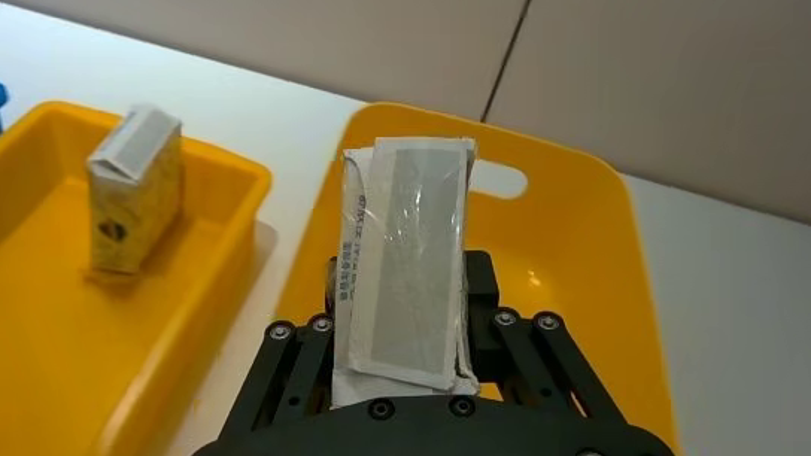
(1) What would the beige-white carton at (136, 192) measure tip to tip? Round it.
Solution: 11 centimetres.
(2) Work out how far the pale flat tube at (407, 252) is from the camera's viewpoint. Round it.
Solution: 15 centimetres.
